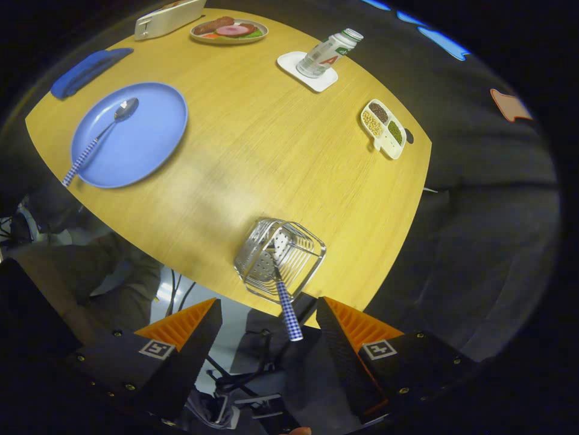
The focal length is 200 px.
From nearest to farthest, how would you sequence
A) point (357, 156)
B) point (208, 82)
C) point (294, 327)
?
point (294, 327)
point (208, 82)
point (357, 156)

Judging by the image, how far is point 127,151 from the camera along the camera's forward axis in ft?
0.69

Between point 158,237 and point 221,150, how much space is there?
7.12 inches

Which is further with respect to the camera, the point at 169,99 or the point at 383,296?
the point at 383,296

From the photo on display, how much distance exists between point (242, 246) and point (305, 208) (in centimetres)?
13.0

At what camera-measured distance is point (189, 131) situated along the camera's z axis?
0.840ft

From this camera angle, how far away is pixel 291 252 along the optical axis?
329mm

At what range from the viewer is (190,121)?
255 mm

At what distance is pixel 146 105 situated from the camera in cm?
20.8

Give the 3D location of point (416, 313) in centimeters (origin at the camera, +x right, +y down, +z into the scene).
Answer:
(48.3, 39.6, 53.6)

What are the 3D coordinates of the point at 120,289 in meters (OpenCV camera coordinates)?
(-0.492, 0.237, 0.382)

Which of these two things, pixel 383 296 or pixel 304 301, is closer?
pixel 304 301

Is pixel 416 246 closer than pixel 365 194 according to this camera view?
No

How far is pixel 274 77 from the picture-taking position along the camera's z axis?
30.8 cm

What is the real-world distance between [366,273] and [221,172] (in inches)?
14.91

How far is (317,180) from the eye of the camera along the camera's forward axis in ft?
1.14

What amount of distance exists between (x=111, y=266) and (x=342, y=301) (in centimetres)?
71.6

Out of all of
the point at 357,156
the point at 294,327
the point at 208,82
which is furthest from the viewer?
the point at 357,156

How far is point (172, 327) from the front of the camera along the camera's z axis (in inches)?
3.26

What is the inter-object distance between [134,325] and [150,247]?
1.080 feet

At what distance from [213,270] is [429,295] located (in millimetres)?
729

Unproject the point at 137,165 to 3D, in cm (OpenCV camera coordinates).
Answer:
(-22.2, -9.2, 22.1)

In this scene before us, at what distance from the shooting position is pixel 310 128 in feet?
1.12
